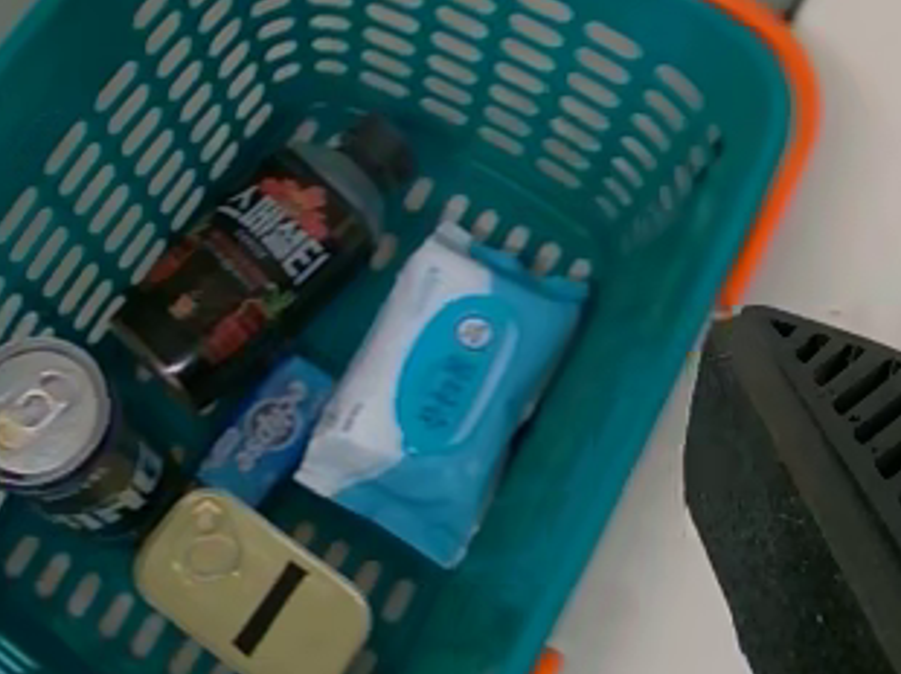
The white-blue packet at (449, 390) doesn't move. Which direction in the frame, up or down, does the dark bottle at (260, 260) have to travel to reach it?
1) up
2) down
2
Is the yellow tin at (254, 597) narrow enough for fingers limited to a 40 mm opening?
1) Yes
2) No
2
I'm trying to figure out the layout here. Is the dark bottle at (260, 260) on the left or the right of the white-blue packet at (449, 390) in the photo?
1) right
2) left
2
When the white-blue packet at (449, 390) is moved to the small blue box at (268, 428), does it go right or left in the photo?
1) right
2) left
2
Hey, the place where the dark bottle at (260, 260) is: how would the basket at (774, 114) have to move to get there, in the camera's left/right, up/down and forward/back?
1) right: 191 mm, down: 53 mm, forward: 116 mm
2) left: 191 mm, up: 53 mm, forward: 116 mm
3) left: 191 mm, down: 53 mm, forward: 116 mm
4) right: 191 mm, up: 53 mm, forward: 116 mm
3
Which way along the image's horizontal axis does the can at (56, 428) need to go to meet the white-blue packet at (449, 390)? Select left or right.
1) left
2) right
2
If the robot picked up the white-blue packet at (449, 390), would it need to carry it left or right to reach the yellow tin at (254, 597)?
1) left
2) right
1
